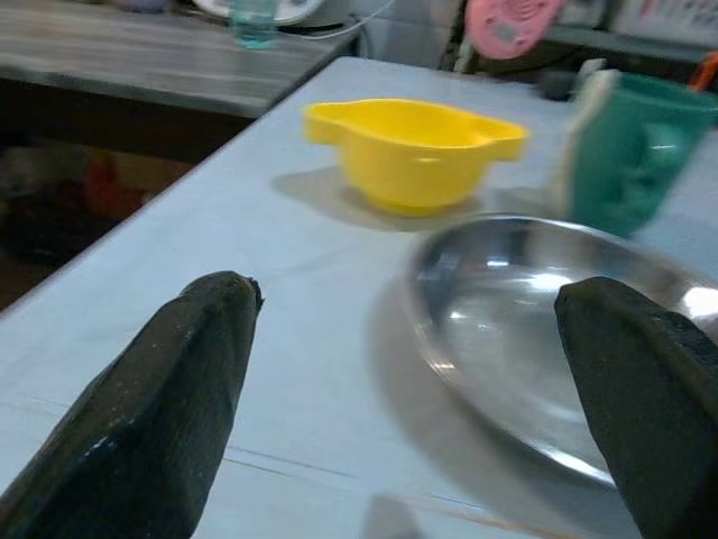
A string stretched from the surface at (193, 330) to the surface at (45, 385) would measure 140 mm.
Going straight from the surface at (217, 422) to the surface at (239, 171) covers 278 mm.
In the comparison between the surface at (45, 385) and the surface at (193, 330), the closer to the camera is the surface at (193, 330).
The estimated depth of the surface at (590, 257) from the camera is 246 mm.
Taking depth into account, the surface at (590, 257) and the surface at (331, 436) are 170 mm apart.
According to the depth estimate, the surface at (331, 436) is 166 mm from the camera.
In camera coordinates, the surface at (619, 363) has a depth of 77 mm.
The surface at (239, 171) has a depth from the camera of 330 mm.
